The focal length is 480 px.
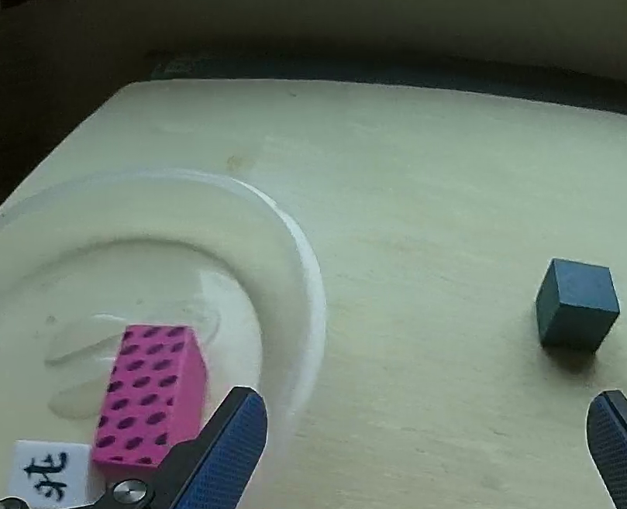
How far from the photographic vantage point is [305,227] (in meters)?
0.270

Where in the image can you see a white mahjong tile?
(48, 476)

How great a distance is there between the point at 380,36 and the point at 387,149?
238 mm

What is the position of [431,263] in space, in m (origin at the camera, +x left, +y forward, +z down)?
(-0.060, 0.241, 0.004)

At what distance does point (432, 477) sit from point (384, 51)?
458mm

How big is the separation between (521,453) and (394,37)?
0.465 m

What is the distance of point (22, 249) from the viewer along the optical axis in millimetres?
246

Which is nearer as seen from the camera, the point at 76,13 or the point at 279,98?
the point at 279,98

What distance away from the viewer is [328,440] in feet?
0.556

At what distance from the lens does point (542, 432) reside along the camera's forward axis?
0.160 meters

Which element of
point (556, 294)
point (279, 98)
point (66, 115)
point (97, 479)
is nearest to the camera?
point (97, 479)

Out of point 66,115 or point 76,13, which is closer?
point 76,13

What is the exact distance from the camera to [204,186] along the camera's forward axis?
0.878ft

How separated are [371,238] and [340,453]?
0.416ft

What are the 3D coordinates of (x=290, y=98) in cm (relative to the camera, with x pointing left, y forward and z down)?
(2.4, 40.4, -13.5)

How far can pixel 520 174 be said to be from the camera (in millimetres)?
302

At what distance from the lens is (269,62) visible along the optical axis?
47.2cm

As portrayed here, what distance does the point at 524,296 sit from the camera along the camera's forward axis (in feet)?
0.719
